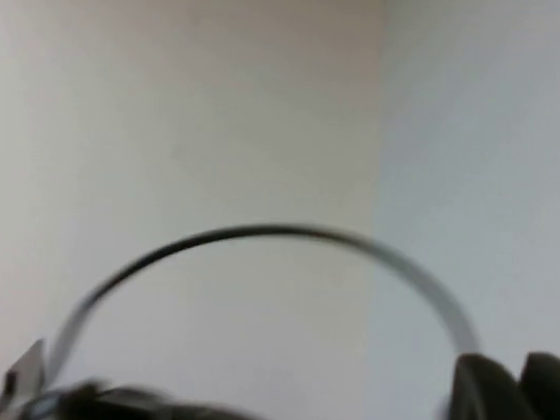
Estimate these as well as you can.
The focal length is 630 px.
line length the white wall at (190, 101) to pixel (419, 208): 16.1 inches
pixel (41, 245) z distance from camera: 38.2 inches
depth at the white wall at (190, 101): 41.3 inches
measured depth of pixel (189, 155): 41.1 inches
